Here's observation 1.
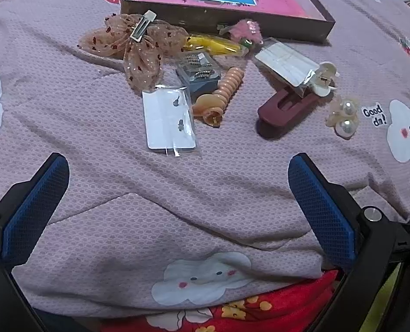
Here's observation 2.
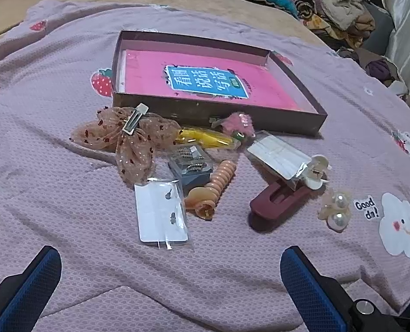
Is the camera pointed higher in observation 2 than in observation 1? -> yes
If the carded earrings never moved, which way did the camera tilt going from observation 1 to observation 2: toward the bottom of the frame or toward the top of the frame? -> toward the top of the frame
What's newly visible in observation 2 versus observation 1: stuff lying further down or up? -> up
